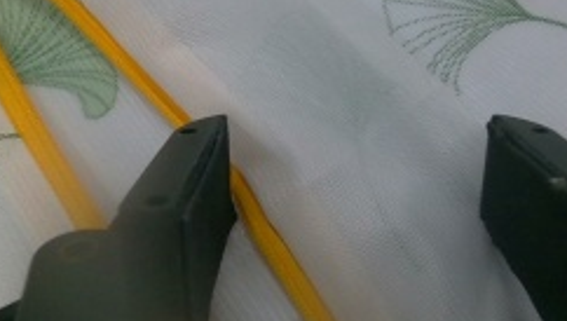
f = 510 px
The spot at pixel x=130, y=64 has a depth from the camera of 12.1cm.
Checking the spot at pixel x=497, y=146 against the spot at pixel x=263, y=254, the one with less depth is the spot at pixel x=497, y=146.
Measured from the camera, the spot at pixel x=45, y=137 is 11.7cm away.
Going straight from the spot at pixel x=155, y=5 to the spot at pixel x=406, y=235 covers 8.1cm.
Out of the spot at pixel x=406, y=235 and the spot at pixel x=155, y=5, the one further from the camera is the spot at pixel x=155, y=5.
